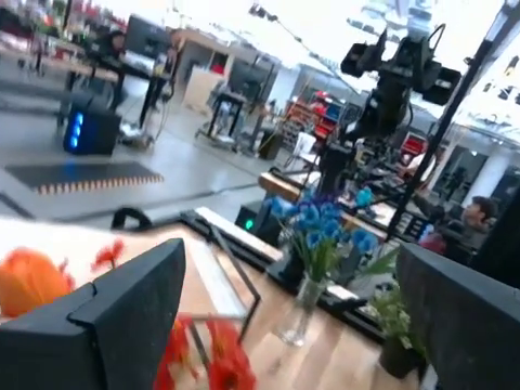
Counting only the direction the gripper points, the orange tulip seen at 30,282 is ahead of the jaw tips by 7.6 centimetres.
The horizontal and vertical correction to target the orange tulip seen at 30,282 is 14.6 centimetres to the left and 6.0 centimetres down.
